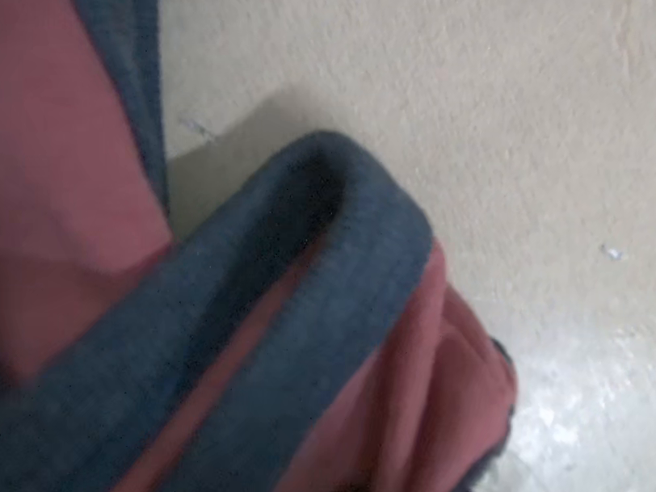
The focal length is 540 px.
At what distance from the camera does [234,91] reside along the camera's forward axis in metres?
0.10

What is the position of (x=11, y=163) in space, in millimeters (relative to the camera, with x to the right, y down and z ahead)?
(-39, -10, 74)

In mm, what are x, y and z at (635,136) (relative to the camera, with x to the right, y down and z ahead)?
(62, -21, 101)

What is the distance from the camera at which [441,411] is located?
0.08 metres

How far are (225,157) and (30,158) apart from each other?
0.03m

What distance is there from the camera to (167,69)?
0.311 feet

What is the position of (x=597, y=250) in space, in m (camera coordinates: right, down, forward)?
(0.054, 0.001, 0.102)

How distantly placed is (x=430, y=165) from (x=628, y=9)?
0.05m

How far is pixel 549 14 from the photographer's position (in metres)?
0.10

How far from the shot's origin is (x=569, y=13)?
0.10 metres

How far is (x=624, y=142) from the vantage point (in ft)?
0.33

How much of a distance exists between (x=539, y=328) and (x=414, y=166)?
0.04m

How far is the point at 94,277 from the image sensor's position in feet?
0.25

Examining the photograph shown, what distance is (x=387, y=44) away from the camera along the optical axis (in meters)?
0.10

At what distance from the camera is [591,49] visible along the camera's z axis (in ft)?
0.32

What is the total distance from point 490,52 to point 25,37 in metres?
0.07
